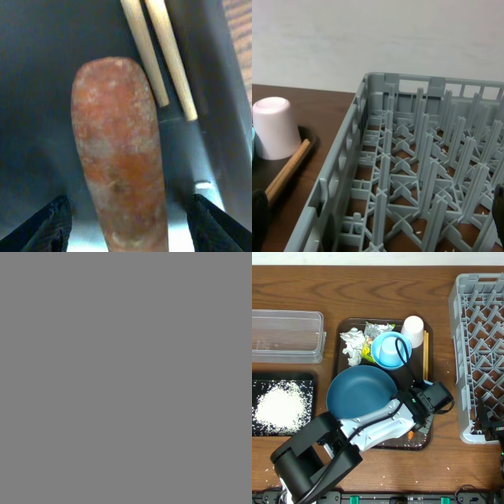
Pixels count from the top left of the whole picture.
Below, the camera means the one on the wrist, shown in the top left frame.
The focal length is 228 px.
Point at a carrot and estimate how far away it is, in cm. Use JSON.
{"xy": [119, 154], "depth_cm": 6.4}
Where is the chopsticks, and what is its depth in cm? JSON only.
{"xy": [170, 55], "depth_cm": 8.2}
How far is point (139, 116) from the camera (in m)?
0.06
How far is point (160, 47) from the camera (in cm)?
8.3
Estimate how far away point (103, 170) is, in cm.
6.7
